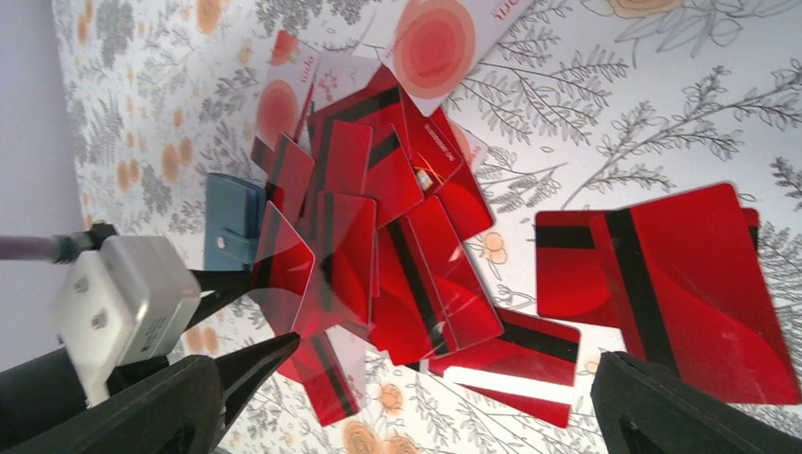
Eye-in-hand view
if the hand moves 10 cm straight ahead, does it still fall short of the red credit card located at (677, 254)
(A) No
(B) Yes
A

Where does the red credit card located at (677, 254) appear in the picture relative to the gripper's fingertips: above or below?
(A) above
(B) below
A

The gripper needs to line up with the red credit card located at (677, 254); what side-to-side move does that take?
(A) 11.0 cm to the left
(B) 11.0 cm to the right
B

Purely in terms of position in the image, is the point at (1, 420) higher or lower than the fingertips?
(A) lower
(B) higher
A

